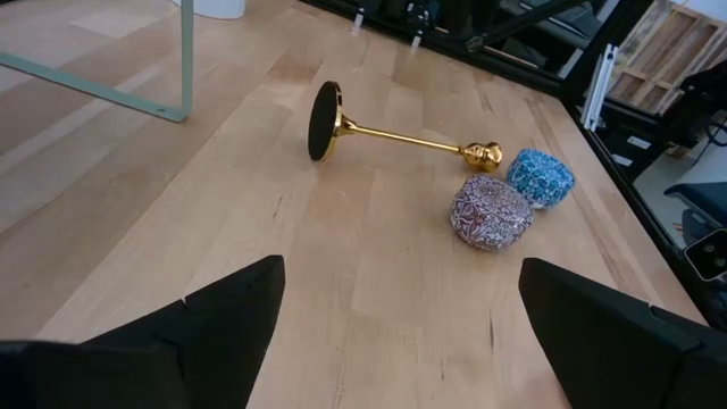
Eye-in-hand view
From the tips of the fingers, how far forward along the approach axis is the round blue patterned candle at pixel (541, 177), in cm? Number only.
Answer:
25.8
tool tip to the shiny brass candle stick holder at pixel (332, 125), distance please
(in cm) Number only.
Answer:
20.9
Sideways, where's the round blue patterned candle at pixel (541, 177) compared to the fingertips, in cm?
Answer:
right: 16.3
